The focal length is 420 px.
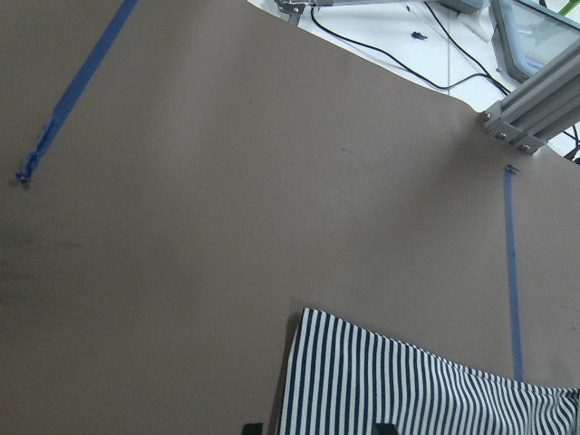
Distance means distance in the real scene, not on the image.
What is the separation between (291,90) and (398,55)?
33.3 cm

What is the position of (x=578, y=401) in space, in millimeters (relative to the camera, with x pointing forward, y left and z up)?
(360, -248, -157)

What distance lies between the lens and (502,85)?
2.331 ft

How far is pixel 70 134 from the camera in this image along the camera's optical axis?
0.945 ft

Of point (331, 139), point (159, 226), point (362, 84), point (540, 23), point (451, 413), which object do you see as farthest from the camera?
point (540, 23)

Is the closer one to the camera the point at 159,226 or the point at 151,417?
the point at 151,417

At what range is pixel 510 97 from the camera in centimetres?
43.3

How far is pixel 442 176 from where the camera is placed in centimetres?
41.0

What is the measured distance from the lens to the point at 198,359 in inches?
10.27

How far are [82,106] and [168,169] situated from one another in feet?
0.243

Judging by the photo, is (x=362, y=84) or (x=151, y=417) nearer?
(x=151, y=417)

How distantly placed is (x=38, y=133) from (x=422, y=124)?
34.0cm

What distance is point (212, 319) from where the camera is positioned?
274 mm

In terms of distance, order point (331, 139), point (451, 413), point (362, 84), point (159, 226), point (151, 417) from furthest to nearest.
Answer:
1. point (362, 84)
2. point (331, 139)
3. point (451, 413)
4. point (159, 226)
5. point (151, 417)

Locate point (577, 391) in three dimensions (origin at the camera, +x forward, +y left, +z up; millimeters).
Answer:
(365, -251, -149)

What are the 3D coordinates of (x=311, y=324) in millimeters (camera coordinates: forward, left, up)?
(296, -15, -74)

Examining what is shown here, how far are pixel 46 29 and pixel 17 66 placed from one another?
0.042 metres

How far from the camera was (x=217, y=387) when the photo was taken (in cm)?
25.9

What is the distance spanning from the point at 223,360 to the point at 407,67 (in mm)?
532

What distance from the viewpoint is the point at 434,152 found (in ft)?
1.373

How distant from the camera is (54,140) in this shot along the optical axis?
283mm

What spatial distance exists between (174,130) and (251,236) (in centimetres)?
10.0

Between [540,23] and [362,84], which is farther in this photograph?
[540,23]
